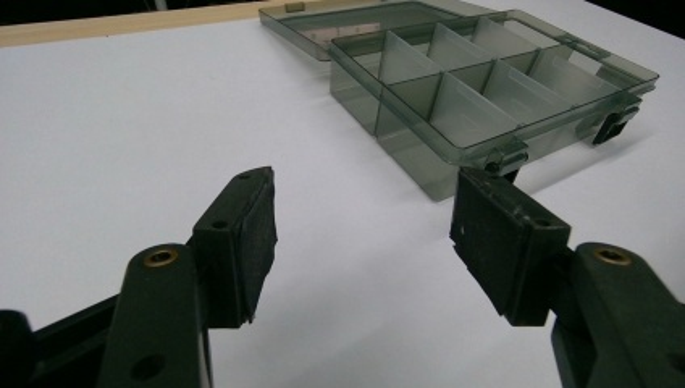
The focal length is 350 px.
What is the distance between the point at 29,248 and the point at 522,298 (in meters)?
0.201

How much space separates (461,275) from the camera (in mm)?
170

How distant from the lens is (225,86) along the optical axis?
0.264 m

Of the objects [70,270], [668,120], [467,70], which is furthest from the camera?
[668,120]

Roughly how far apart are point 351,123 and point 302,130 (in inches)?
1.38

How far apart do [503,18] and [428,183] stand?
209mm

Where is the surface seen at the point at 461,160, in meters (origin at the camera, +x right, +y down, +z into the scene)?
(0.059, -0.016, 0.173)

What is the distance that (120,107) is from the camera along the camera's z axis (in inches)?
9.32

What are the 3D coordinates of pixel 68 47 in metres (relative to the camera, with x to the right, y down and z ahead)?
(-0.224, -0.120, 0.284)

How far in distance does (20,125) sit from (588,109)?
35.0 cm

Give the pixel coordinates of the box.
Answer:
[485, 89]

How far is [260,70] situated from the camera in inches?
11.21

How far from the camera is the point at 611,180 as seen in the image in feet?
0.755

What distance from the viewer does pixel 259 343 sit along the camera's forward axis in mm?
141

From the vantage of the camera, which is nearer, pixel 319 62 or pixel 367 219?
pixel 367 219

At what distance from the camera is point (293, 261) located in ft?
0.550

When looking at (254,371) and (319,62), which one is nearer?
(254,371)

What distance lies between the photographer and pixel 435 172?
7.82 inches
